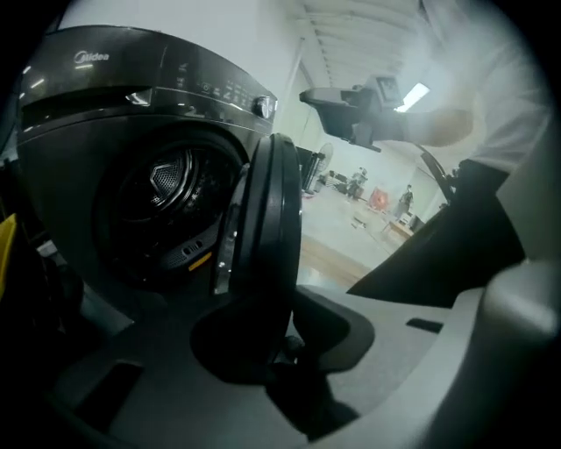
Need the camera-distance difference: point <323, 215> minus point <345, 278>. In m, please. A rough figure will do. -> Around 1.6 metres.
Estimate how far from the lens point <364, 161> is. In m, please. A rough figure will do. -> Around 4.8 metres.
Work out whether point <299, 133> or point <223, 111> is the more distant one. -> Point <299, 133>.
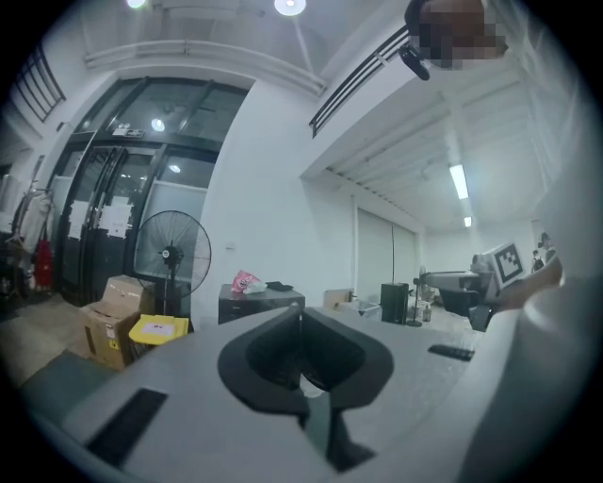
Estimate how far from the lens point <365, 196> is. In m, please. A rough figure will do. -> Around 2.8 metres.
Work out whether point <304, 251> or point <367, 261> is the more distant one. -> Point <367, 261>.
